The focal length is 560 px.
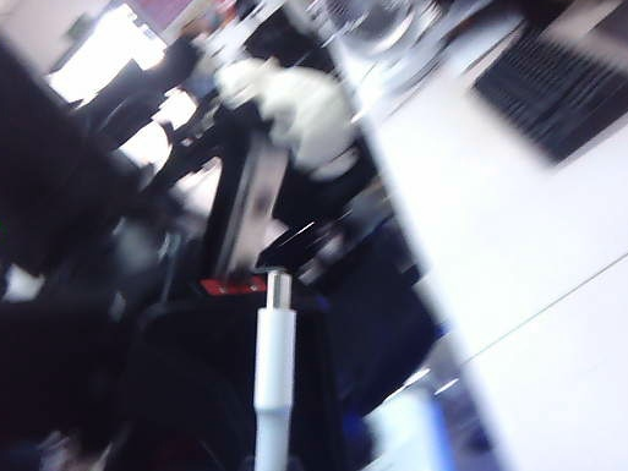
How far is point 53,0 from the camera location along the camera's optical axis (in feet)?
20.420

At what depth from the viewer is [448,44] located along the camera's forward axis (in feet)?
4.293

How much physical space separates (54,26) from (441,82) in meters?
6.302

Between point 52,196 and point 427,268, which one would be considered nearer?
point 52,196

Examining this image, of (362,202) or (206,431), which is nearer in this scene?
(206,431)

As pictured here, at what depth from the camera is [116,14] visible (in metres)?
6.269

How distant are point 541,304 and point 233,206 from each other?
0.453m

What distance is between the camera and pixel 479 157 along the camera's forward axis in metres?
0.839

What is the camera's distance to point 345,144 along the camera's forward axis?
229.5 centimetres

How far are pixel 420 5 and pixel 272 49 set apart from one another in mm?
3426

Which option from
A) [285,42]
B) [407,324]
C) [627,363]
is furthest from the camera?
[285,42]

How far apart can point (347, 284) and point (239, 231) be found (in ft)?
4.908

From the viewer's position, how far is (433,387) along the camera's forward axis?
0.566 meters

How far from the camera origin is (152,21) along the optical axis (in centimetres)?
629.1

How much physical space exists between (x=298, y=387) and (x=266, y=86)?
7.031 ft

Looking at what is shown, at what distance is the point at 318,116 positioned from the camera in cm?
221.6

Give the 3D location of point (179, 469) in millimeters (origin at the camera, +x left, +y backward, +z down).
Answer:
(40, -167, 70)

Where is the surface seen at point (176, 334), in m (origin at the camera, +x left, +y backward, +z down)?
(0.035, -0.143, 0.025)

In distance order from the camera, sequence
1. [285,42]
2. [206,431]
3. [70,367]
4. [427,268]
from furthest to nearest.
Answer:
[285,42] → [427,268] → [70,367] → [206,431]

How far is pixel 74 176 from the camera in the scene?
20.7 centimetres

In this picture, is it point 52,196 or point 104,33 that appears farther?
point 104,33

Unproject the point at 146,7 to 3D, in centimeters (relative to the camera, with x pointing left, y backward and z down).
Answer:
(182.8, -625.1, -248.4)

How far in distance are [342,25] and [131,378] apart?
131.8 cm
